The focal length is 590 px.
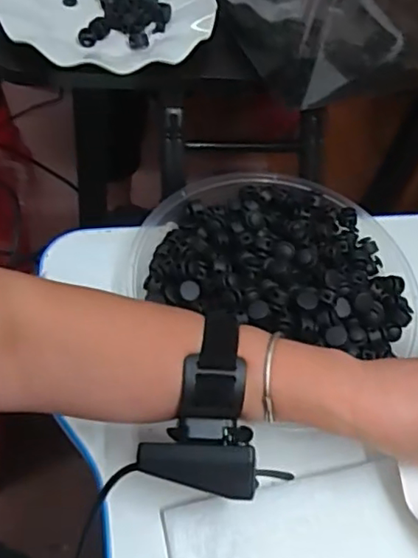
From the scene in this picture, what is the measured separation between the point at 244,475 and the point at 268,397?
0.047 m

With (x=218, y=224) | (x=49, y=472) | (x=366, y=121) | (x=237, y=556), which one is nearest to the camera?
(x=237, y=556)

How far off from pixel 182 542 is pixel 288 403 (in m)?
0.123

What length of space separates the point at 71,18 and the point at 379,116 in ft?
1.138

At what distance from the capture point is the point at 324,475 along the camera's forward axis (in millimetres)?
421

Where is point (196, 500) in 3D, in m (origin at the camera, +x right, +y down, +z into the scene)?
(-0.008, 0.147, 0.403)

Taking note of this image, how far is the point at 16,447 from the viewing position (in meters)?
1.051

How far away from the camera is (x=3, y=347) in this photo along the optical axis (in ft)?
1.039

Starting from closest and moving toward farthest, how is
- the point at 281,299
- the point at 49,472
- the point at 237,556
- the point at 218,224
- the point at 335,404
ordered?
the point at 335,404 → the point at 237,556 → the point at 281,299 → the point at 218,224 → the point at 49,472

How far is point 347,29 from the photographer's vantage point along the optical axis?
0.588m

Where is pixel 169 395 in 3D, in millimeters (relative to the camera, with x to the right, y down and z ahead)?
(-22, 66, 341)

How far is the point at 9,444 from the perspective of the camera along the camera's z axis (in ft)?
3.448

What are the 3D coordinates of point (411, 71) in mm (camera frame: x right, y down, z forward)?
(184, -189, 518)

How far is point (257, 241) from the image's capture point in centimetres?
47.3

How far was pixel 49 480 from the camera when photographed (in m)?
1.036

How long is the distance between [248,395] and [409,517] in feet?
0.526

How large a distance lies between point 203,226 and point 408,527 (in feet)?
0.914

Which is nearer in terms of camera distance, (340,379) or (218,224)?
(340,379)

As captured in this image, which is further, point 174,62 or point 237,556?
point 174,62

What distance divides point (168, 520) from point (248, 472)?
0.084 metres

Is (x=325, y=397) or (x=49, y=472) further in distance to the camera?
(x=49, y=472)

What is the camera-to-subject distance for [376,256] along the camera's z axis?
51.8 cm

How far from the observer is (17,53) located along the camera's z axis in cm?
46.3
